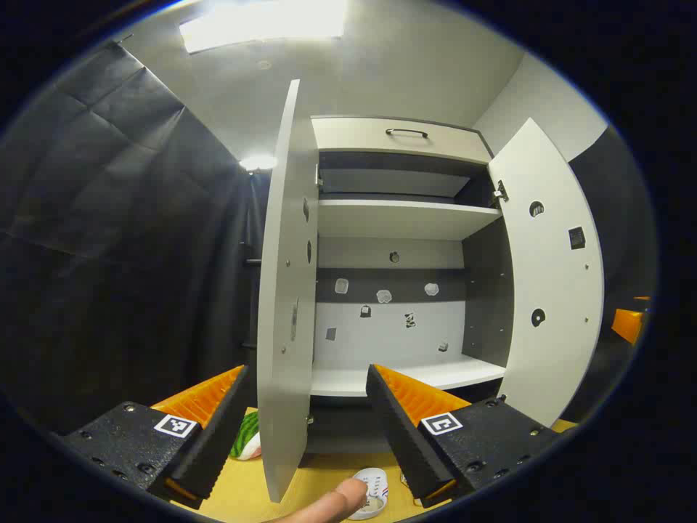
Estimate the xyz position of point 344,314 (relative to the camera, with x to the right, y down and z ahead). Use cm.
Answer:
(-0.9, 18.3, 69.4)

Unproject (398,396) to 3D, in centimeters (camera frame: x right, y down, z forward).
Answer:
(3.2, 8.4, 10.7)

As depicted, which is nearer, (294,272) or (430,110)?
(294,272)

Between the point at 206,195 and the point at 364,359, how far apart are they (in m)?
0.889

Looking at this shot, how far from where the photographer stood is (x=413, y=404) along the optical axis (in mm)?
95

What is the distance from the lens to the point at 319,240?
0.743 m

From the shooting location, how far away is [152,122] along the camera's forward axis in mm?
369

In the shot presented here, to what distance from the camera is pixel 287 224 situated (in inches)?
8.04

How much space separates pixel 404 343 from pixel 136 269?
2.691 feet

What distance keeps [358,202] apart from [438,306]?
0.463 m

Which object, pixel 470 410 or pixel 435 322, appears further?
pixel 435 322

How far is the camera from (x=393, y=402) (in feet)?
0.324

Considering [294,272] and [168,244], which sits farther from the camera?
[168,244]

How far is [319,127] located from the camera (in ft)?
1.663

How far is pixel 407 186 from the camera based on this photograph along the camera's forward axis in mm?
707

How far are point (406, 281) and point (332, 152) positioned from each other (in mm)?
479

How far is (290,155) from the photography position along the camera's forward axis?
21.3cm

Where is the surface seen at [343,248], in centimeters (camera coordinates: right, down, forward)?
(-1.7, -4.9, 74.0)

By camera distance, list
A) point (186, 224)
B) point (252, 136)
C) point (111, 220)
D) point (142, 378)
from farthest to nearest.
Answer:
1. point (252, 136)
2. point (186, 224)
3. point (142, 378)
4. point (111, 220)

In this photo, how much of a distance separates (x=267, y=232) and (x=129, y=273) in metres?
0.521

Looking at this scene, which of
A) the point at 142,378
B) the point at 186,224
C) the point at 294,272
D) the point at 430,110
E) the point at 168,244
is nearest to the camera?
the point at 294,272

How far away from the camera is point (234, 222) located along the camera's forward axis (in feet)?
3.275

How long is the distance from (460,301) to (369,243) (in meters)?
0.383
